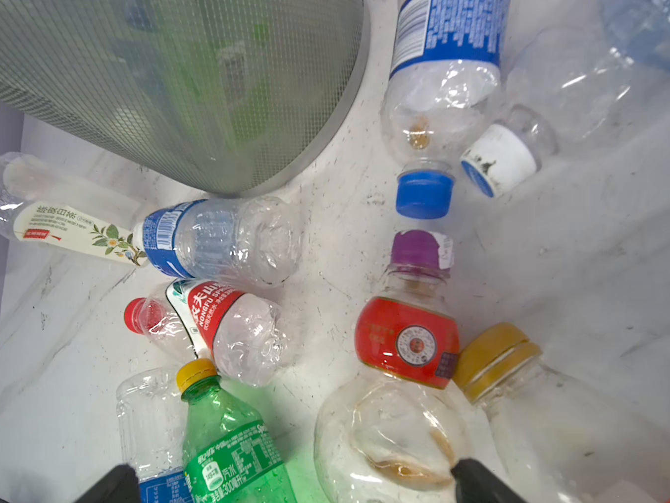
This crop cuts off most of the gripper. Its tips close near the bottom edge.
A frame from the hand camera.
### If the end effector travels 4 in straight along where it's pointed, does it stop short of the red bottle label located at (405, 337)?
No.

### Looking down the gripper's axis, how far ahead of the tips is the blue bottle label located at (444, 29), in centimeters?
Around 14.8 cm.

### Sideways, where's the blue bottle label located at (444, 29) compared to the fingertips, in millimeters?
Right by 82 mm.

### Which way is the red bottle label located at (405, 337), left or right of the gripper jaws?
Right.

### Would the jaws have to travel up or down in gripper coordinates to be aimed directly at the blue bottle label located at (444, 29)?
Up.

